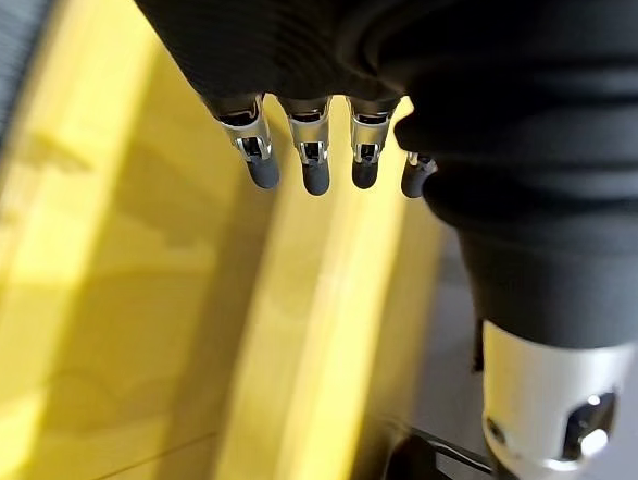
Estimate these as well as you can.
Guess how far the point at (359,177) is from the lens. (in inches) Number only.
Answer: 7.0
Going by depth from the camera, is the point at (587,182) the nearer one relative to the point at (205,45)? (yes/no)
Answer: yes
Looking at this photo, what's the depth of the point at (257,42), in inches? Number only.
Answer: 2.9
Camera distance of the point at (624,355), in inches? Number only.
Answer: 2.3
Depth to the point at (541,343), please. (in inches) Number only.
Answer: 2.4
